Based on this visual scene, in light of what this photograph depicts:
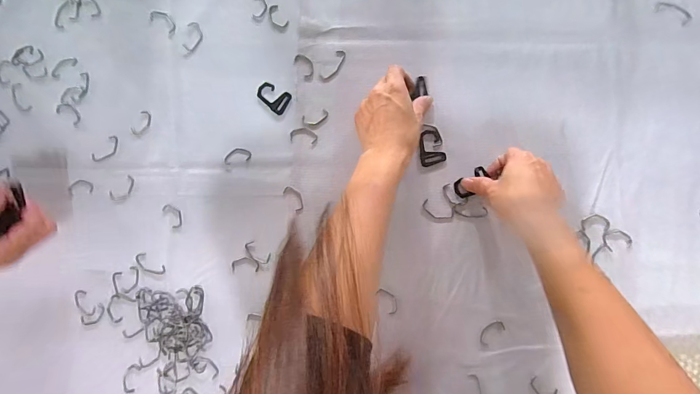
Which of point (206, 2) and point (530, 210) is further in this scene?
point (206, 2)

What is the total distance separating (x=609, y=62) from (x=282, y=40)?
39.5 centimetres

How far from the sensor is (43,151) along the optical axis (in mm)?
464

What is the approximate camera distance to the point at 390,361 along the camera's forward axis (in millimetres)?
420

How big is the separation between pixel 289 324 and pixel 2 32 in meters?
0.573

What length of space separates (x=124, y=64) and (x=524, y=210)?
0.500 m

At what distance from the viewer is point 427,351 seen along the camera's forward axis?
42.2cm

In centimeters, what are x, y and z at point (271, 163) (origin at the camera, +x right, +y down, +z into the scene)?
(-9.7, -4.1, 44.2)

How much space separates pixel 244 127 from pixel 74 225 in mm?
246

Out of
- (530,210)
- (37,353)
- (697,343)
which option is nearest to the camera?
(530,210)

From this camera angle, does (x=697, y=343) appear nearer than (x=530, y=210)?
No

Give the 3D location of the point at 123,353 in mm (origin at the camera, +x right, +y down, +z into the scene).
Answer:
(-279, 192, 440)

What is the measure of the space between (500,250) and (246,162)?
327 millimetres

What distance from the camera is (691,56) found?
0.418m

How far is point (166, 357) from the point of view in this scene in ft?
1.441

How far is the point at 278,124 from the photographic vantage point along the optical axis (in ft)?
1.462

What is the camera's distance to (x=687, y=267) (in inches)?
16.22

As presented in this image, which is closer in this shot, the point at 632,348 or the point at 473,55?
the point at 632,348

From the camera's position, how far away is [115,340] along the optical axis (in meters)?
0.441

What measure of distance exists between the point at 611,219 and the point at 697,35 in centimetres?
23.8

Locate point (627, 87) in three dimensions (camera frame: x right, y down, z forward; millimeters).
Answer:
(329, -130, 425)

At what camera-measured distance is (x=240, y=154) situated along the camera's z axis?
44.7 cm

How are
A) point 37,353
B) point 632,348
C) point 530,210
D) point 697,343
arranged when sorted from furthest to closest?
point 37,353 → point 697,343 → point 530,210 → point 632,348
